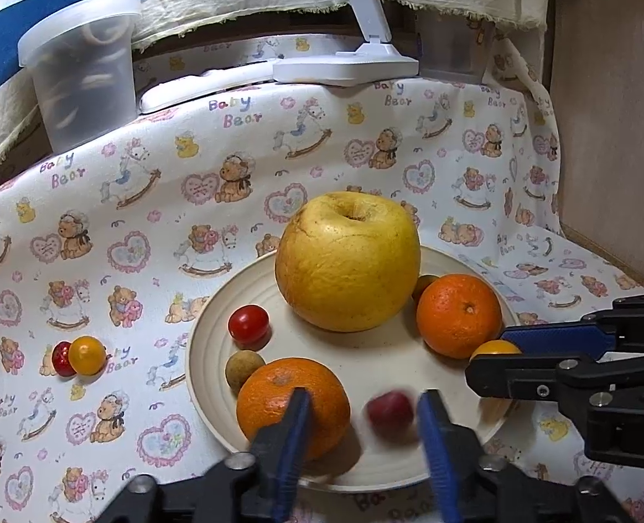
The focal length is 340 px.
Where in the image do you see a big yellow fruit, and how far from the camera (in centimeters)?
(348, 262), 17.3 centimeters

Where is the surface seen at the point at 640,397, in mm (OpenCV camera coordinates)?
(81, 32, 52)

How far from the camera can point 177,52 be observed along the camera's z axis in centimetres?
27.5

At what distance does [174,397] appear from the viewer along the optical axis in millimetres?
185

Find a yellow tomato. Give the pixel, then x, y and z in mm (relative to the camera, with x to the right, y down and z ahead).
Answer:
[86, 356], at (-171, 59, 194)

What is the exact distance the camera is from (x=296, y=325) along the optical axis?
0.220 m

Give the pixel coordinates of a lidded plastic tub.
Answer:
[82,68]

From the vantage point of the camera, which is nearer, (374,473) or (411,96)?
(374,473)

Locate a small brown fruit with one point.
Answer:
(244, 369)

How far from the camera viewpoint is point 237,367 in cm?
17.2

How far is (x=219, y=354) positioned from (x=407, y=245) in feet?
0.423

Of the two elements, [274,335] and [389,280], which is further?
[274,335]

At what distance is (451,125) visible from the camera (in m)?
0.303

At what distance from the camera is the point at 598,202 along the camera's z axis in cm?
29.5

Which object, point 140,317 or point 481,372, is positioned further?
point 140,317

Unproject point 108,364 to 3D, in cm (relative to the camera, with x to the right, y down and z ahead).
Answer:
(-16.3, 7.0, 21.0)

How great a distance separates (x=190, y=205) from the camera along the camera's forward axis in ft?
0.796

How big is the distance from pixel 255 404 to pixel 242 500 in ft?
0.216

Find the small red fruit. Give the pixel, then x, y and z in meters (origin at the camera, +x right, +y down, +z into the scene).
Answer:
(390, 412), at (0.030, 0.067, 0.137)

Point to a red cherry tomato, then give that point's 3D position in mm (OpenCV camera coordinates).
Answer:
(249, 324), at (-45, 38, 204)

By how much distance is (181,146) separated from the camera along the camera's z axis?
0.711 feet

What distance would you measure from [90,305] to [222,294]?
4.89 inches

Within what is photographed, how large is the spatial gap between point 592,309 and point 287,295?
256 mm
